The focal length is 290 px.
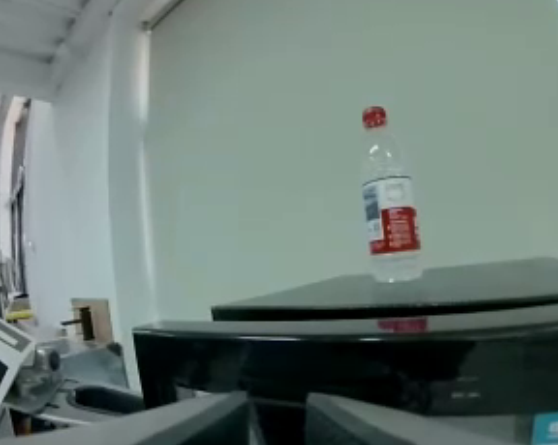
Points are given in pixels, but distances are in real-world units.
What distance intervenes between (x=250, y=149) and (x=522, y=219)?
874 millimetres

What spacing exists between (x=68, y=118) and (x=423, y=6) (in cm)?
214.7

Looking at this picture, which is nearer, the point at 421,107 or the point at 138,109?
the point at 421,107

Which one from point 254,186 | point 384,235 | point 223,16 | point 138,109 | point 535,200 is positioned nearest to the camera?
point 384,235

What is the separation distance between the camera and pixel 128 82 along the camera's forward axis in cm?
145.0

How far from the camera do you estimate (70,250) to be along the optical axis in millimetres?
1618

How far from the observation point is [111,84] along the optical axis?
1.37 meters

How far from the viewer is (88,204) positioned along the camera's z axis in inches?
56.38

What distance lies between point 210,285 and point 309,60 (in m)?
0.93

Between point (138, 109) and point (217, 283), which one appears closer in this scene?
point (217, 283)

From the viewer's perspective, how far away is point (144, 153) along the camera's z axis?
147.1 cm

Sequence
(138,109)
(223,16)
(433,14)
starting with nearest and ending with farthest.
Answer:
(433,14) < (223,16) < (138,109)

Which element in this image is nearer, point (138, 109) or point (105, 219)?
point (105, 219)

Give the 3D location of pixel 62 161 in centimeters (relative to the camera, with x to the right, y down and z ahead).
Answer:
(-149.4, -45.3, 176.2)

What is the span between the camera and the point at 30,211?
245.3 cm

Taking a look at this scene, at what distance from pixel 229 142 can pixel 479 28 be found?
91.0 cm

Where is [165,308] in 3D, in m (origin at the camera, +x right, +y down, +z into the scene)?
(-0.562, 0.420, 1.348)

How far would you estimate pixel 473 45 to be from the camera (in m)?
0.65

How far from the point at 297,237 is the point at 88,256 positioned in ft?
3.98

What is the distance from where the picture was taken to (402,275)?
13.19 inches

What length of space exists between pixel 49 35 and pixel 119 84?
3.662ft

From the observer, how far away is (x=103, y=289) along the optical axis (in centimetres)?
130.3

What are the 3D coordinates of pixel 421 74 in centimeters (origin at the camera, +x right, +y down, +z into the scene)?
(39.1, -41.7, 73.2)
